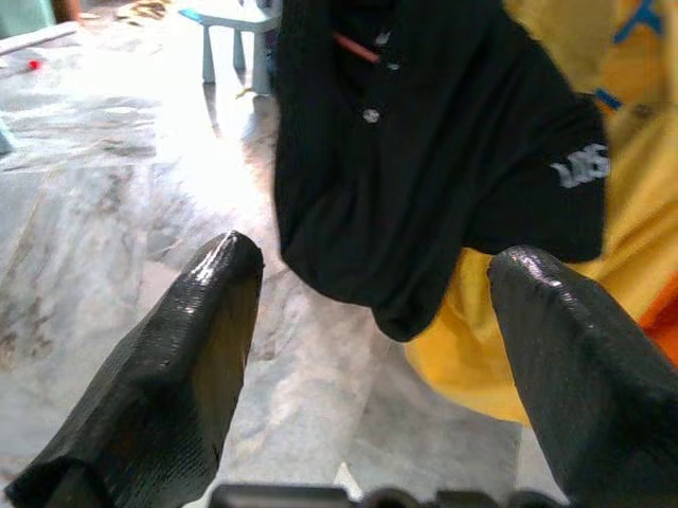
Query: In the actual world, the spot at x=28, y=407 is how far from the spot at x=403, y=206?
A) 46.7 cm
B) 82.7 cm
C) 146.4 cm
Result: B)
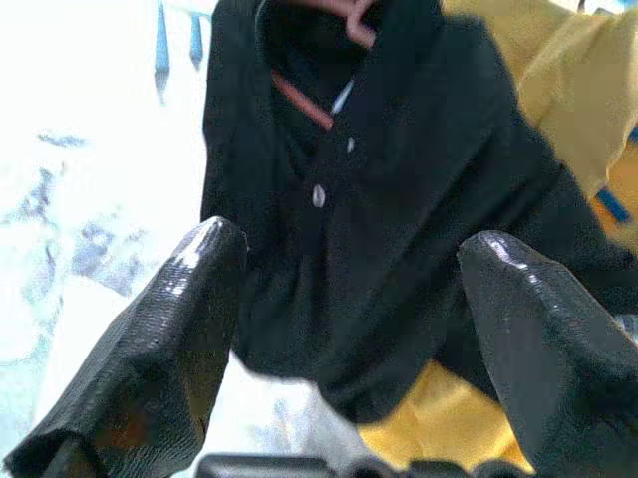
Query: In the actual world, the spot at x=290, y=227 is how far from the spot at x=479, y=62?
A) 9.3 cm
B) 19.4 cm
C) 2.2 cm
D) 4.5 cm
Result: B)
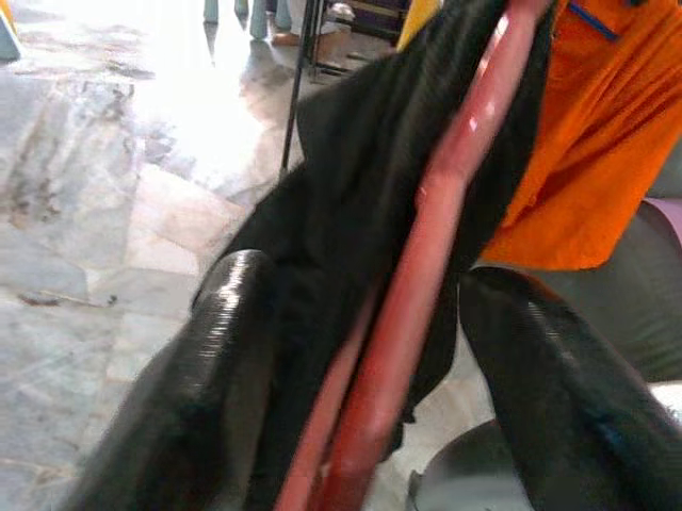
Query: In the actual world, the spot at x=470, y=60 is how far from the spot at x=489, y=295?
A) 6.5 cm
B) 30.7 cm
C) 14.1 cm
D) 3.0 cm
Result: A)
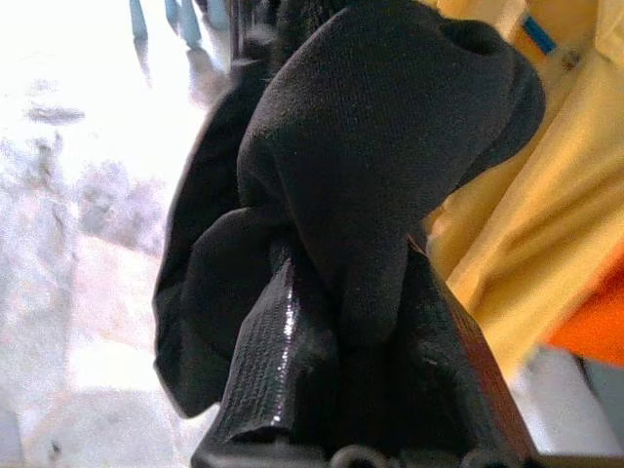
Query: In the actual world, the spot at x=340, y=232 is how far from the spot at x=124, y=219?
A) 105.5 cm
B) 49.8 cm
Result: A)
